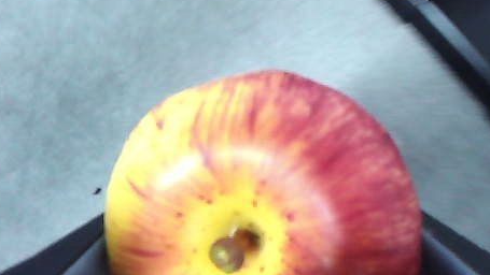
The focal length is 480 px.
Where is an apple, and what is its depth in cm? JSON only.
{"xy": [263, 218], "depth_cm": 8.8}
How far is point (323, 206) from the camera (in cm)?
8.7
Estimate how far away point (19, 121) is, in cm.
25.8
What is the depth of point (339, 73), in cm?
27.8
